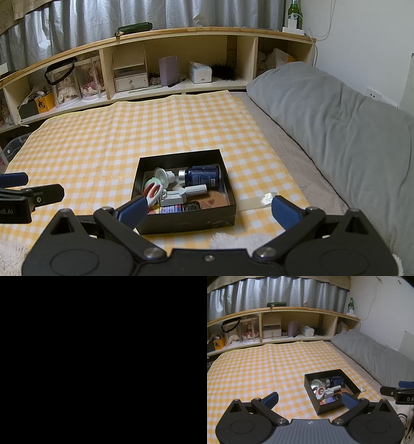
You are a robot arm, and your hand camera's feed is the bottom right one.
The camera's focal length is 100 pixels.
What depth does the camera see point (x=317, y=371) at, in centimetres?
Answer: The depth is 55.2 cm.
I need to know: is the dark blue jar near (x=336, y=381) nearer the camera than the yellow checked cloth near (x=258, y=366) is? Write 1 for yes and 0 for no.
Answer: 1
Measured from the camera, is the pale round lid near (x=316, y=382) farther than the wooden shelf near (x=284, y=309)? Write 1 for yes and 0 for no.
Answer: 0
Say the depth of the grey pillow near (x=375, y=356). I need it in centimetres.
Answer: About 60.2 cm.
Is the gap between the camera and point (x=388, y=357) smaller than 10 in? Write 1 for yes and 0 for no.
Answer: 0
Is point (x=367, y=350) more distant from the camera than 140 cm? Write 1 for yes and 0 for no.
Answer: 0
